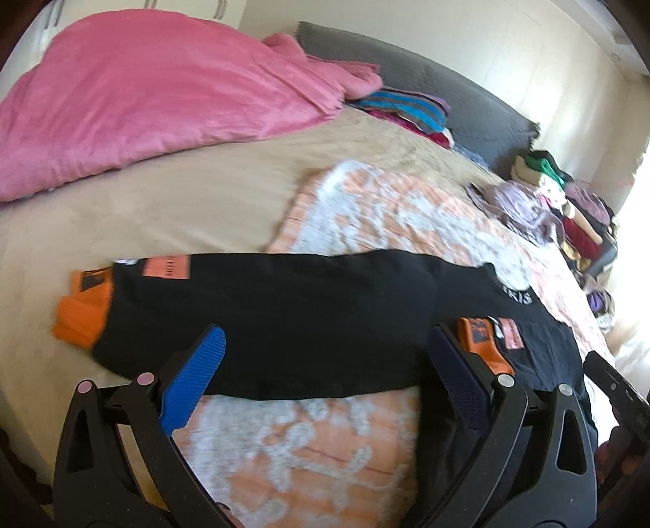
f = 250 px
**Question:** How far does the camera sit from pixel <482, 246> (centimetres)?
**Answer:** 43

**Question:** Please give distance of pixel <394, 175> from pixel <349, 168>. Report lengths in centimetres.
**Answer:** 9

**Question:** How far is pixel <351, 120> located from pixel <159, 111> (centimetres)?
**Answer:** 89

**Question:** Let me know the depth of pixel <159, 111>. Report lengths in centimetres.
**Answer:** 28

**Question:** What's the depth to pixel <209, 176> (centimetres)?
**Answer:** 33

